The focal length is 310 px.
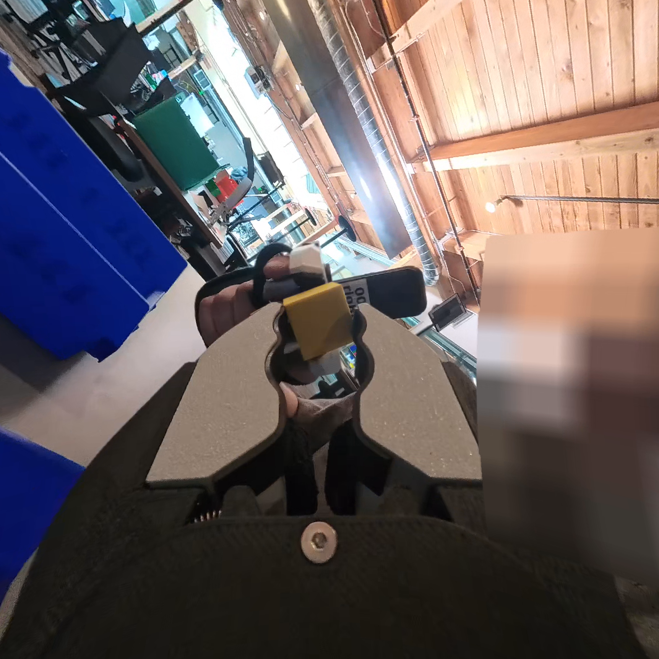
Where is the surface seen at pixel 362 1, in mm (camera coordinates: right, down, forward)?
(346, -3489, 3315)

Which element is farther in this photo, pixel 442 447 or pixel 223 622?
pixel 442 447

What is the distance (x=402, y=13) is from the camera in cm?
320.8

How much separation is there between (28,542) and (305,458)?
0.764ft

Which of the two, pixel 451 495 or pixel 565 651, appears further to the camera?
pixel 451 495

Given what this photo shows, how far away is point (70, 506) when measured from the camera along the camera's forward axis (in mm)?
57

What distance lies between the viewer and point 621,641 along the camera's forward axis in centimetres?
4.3

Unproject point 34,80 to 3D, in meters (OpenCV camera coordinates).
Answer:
(-2.728, -2.293, 2.789)

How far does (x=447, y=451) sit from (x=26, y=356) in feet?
1.087

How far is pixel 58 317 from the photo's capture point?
25.7 centimetres

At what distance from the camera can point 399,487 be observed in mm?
65

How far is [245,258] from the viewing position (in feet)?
6.989

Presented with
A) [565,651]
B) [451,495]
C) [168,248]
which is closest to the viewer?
[565,651]

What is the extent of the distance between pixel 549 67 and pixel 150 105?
123.39 inches

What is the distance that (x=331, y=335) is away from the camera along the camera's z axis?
13.0 centimetres

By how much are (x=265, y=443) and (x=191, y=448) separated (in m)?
0.016

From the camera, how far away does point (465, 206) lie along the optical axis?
4.288 metres

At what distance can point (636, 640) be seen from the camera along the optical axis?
44mm

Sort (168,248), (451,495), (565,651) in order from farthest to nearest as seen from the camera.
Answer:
1. (168,248)
2. (451,495)
3. (565,651)

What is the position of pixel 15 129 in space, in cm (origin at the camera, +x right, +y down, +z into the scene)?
(-36.2, -23.0, 34.6)

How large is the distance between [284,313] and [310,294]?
0.014 meters

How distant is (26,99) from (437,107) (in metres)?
4.326
